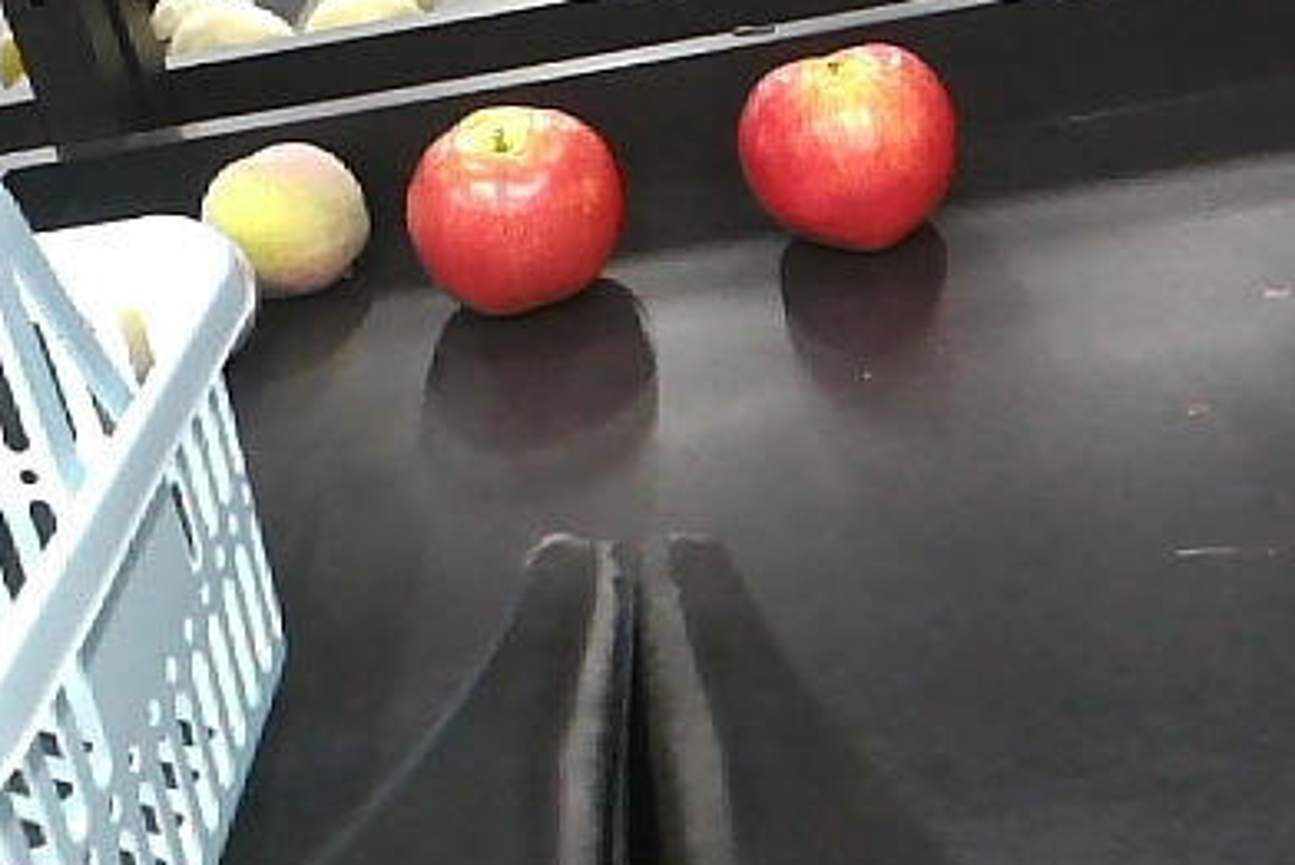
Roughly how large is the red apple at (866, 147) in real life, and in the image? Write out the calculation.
Actual size: about 9.6 cm
Opposite edges: (740, 147), (955, 147)
Apparent size = 955 - 740 = 215 px
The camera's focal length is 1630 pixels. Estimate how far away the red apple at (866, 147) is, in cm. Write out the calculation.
Distance = focal length * actual size / apparent size = 1630 * 9.6 / 215 = 72.8 cm
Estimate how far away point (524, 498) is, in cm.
61.7
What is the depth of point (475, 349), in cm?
73.2
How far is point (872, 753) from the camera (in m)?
0.466
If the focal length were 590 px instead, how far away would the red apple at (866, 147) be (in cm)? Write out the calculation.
Distance = focal length * actual size / apparent size = 590 * 9.6 / 215 = 26.3 cm
